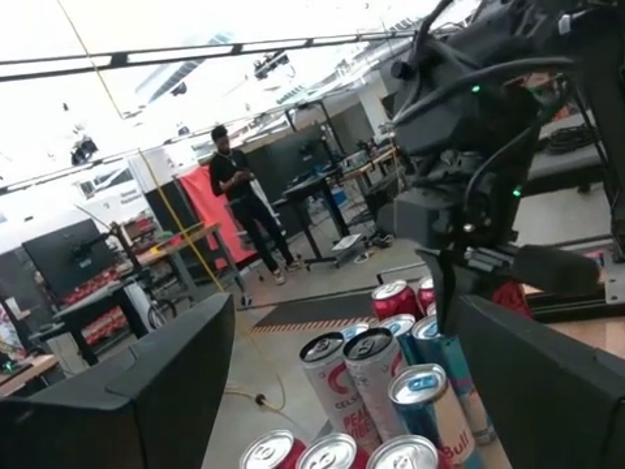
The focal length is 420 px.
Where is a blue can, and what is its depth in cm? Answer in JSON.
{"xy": [439, 349], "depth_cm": 42.1}
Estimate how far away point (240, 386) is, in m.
2.929
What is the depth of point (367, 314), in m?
3.070
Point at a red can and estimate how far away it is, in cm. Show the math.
Location: (392, 295)
Edge pixels: (373, 300), (416, 299)
Size in the image = √((416 − 373)² + (300 − 299)²) = 43 px
Physical size ≈ 6.1 cm
Depth = focal length × physical size ÷ size in the image = 420 × 6.1 ÷ 43 = 59.6 cm
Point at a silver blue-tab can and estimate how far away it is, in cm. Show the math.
Location: (422, 395)
Edge pixels: (411, 432), (461, 409)
Size in the image = √((461 − 411)² + (432 − 409)²) = 55 px
Physical size ≈ 4.6 cm
Depth = focal length × physical size ÷ size in the image = 420 × 4.6 ÷ 55 = 35.1 cm
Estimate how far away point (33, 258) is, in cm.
273.1
